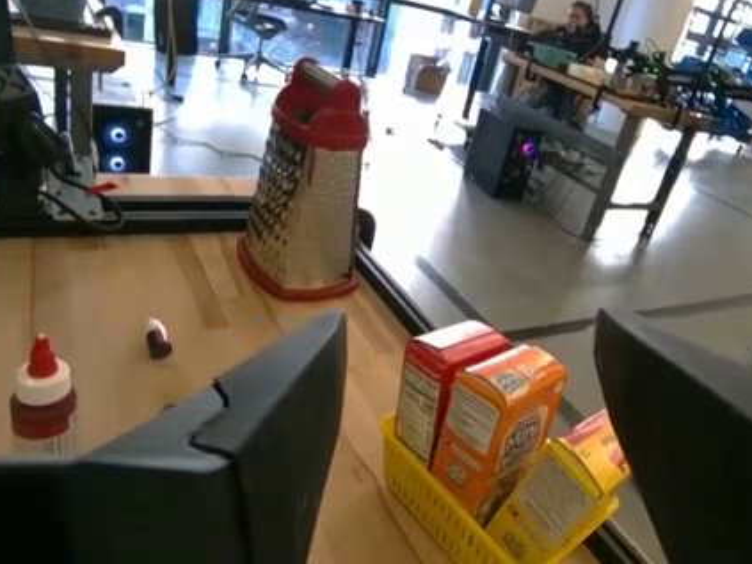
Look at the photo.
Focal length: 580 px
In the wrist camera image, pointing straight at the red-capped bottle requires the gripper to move down.
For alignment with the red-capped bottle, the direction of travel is left.
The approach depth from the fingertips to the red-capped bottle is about 185 mm.
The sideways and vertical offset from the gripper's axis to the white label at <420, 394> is 18 mm to the left and 190 mm down.
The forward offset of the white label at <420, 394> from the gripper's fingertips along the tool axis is 248 mm.
